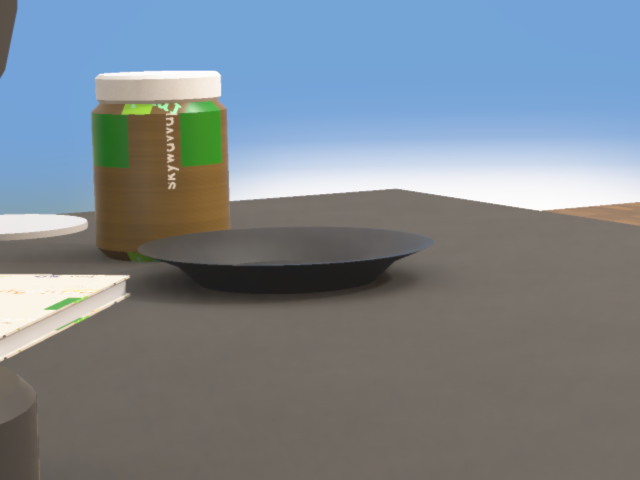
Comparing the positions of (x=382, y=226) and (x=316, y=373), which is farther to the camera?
(x=382, y=226)

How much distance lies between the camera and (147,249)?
840mm

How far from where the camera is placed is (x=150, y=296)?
80.4cm

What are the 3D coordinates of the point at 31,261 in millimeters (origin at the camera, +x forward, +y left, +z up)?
(931, 154, -12)

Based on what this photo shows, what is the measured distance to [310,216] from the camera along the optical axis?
1.111m

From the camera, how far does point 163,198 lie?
35.75 inches

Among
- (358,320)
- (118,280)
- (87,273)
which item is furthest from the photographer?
(87,273)

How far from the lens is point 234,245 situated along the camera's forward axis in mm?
889

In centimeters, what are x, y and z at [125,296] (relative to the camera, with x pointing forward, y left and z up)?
(80.0, 8.9, -2.6)

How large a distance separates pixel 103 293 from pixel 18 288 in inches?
1.49

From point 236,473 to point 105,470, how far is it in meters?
0.038

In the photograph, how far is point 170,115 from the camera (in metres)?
0.903

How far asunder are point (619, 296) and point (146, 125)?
27.1cm

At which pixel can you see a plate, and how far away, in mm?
(286, 252), 889 mm

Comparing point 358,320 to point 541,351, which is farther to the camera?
point 358,320

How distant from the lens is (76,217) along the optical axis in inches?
43.28

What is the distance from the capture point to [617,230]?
1.005 meters

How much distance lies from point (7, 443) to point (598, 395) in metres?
0.228
